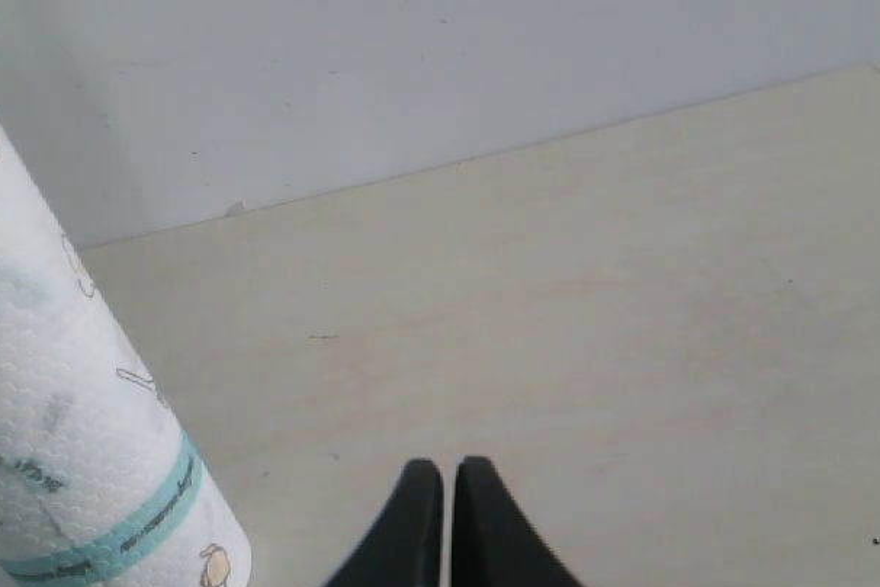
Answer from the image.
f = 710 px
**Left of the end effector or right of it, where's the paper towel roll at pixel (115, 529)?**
Left.

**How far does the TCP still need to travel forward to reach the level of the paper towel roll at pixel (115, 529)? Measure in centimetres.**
~12.5 centimetres.

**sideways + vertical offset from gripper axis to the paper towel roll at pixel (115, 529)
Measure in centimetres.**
Left 12.4 centimetres, down 9.6 centimetres.

